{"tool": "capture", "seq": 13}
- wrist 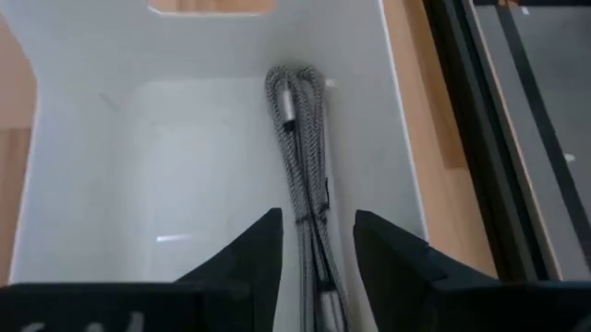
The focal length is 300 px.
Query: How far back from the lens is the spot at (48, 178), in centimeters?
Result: 12.3 centimetres
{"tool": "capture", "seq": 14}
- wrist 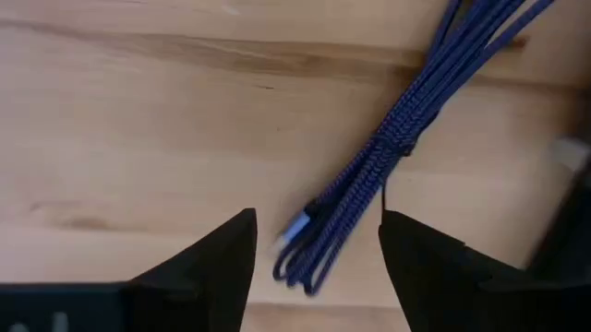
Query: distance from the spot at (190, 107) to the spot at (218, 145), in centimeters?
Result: 2.0 centimetres
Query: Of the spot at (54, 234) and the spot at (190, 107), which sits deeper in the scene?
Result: the spot at (54, 234)
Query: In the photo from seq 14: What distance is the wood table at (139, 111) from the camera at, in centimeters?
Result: 12.5 centimetres
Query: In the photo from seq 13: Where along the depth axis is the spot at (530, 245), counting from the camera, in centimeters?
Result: 17.0 centimetres
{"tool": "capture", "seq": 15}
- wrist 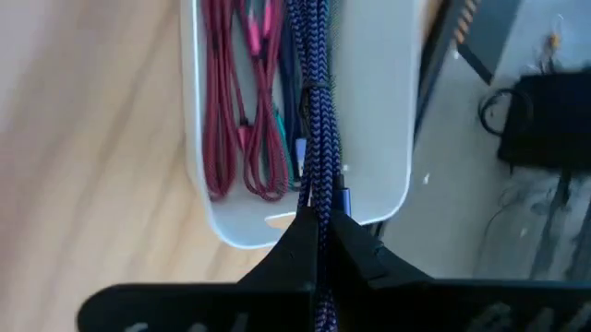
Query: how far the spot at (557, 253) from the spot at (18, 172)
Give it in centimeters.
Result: 370.1 centimetres
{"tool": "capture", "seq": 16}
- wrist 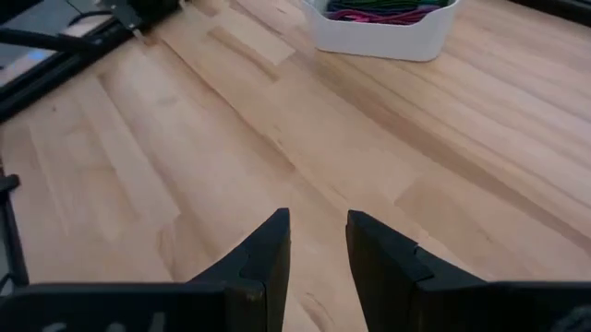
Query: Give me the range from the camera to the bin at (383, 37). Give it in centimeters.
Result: 38.5 centimetres
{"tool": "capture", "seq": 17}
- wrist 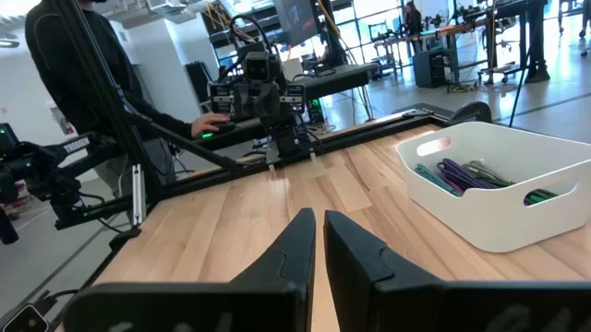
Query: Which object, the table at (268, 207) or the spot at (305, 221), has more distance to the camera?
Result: the table at (268, 207)
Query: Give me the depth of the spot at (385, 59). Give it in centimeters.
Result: 455.6 centimetres
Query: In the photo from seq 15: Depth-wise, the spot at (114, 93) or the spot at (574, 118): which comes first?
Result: the spot at (114, 93)
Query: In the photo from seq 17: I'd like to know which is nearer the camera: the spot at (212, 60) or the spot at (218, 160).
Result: the spot at (218, 160)
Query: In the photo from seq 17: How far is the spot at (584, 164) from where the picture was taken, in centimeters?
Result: 27.9 centimetres
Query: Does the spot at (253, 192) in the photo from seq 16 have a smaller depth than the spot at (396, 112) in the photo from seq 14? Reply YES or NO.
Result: NO
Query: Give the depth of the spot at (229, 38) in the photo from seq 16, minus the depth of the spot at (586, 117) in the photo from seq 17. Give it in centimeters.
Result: -188.1 centimetres
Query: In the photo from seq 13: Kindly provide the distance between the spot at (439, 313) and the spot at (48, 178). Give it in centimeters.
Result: 14.8 centimetres
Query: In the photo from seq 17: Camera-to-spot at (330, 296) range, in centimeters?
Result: 32.5 centimetres
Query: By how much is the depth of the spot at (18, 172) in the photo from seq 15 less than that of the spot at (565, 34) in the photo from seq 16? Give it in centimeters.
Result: 20.4 centimetres
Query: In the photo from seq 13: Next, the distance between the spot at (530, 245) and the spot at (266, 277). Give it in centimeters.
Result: 17.4 centimetres
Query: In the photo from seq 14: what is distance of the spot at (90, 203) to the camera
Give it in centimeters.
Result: 14.3 centimetres
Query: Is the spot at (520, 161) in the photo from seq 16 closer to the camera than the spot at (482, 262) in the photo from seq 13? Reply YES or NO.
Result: NO
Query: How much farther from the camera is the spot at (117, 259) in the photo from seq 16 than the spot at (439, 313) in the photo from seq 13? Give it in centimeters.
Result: 29.9 centimetres
